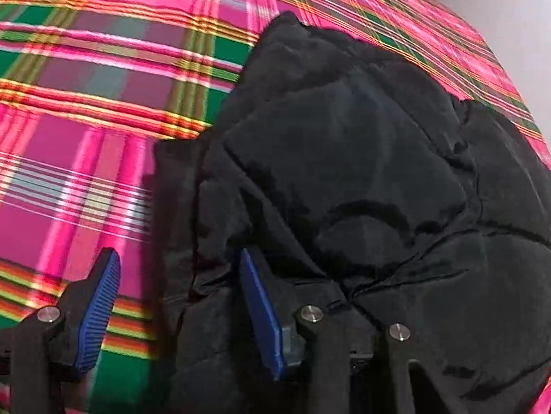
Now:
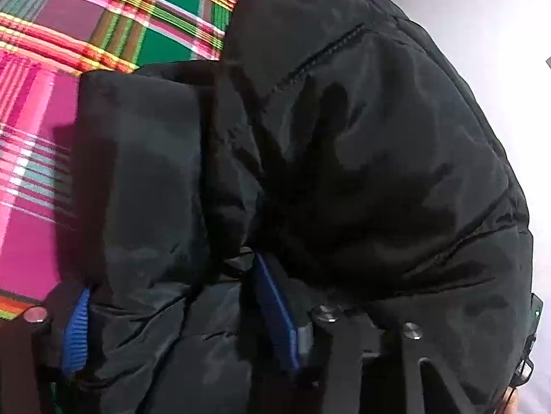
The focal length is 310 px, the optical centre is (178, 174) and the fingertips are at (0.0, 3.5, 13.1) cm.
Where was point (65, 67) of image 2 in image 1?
[151, 133]
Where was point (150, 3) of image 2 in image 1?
[208, 65]
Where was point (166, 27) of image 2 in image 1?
[225, 84]
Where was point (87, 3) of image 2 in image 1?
[158, 77]
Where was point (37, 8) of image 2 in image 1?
[120, 88]
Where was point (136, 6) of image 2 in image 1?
[197, 71]
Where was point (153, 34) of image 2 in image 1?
[215, 93]
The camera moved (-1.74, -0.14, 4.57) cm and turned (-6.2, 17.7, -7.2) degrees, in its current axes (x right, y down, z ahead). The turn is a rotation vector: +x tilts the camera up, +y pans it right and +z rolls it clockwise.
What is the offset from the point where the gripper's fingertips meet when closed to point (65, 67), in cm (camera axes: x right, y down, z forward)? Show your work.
Match in image 1: (151, 133)
Lens distortion: too large to triangulate
Depth ≈ 13.8 cm
Right of the camera ≈ -5.5 cm
Down from the camera ≈ -5.2 cm
From the fingertips = (right, down, depth) - fingertips = (-5.5, -5.2, 13.8) - (0.0, 3.5, 13.1) = (-5.5, -8.7, 0.7) cm
Between the fingers? no
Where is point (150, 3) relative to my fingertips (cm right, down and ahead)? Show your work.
Match in image 1: (208, 65)
Lens distortion: too large to triangulate
Depth ≈ 18.8 cm
Right of the camera ≈ -1.9 cm
Down from the camera ≈ -11.7 cm
From the fingertips = (right, down, depth) - fingertips = (-1.9, -11.7, 18.8) - (0.0, 3.5, 13.1) = (-1.9, -15.2, 5.7) cm
Between the fingers? no
